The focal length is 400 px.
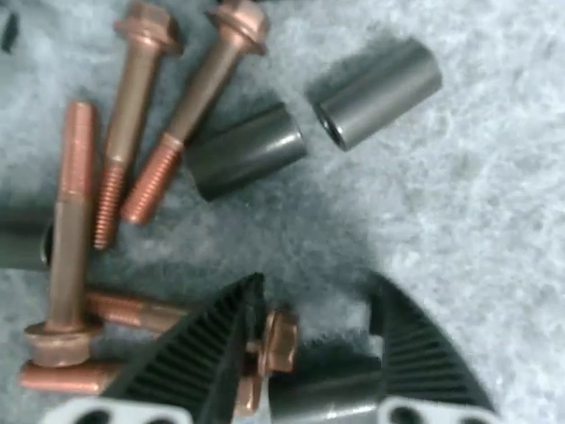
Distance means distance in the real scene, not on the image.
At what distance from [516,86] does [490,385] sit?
0.091 meters

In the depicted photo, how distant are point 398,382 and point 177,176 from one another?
86mm

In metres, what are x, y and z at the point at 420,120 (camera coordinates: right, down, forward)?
(0.039, -0.028, 0.122)

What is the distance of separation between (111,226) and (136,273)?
0.054 ft

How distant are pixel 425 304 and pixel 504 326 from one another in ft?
0.079

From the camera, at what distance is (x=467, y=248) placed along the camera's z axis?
12.1cm

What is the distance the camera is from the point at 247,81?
12.4 centimetres

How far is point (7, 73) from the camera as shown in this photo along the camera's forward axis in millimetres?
127

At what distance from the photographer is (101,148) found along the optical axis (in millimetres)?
125

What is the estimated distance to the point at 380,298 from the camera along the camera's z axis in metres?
0.114

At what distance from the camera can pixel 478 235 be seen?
121 mm

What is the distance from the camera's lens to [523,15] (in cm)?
12.2

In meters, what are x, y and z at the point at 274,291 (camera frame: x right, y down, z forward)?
(-0.006, 0.024, 0.123)

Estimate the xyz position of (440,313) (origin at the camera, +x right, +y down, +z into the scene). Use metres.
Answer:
(0.044, 0.030, 0.121)

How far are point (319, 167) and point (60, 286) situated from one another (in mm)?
81

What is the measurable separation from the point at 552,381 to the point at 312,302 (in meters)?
0.075

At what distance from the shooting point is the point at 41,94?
0.127 m

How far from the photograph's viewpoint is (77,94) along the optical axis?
0.414 ft
